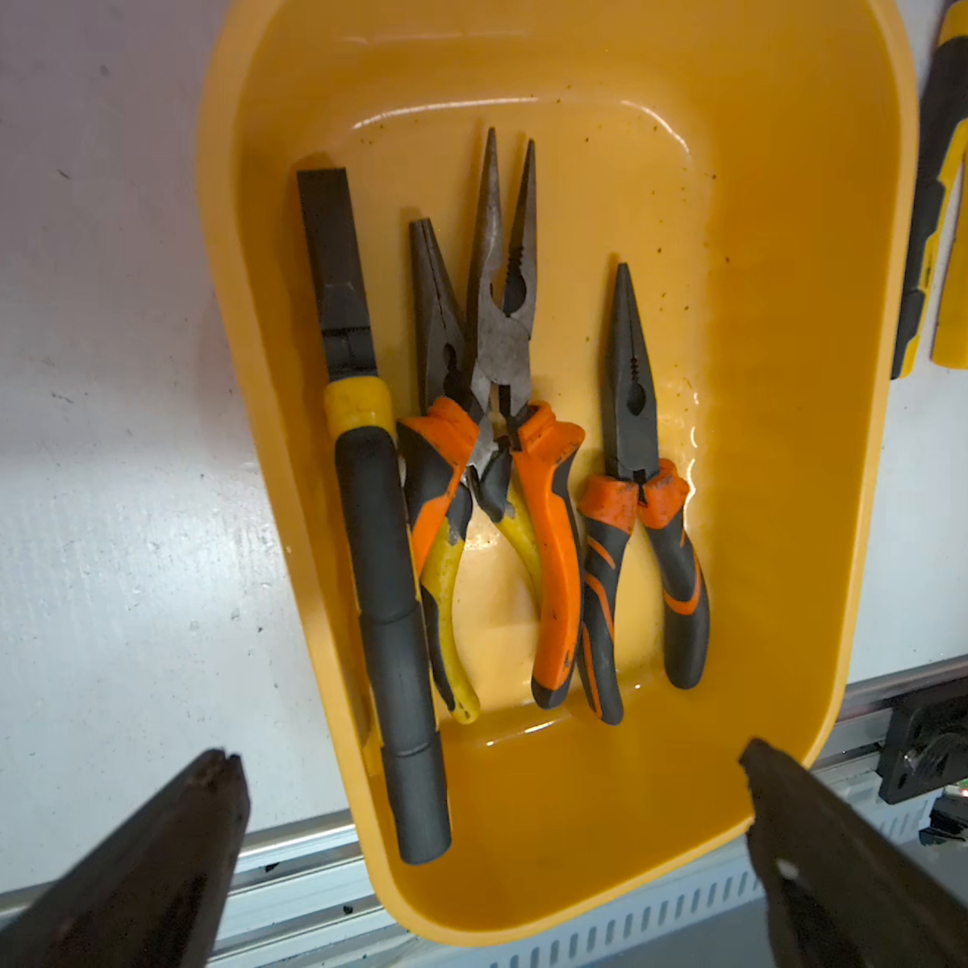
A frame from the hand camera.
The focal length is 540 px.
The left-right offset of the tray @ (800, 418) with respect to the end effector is four inches to the right.
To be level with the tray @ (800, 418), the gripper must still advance four inches.
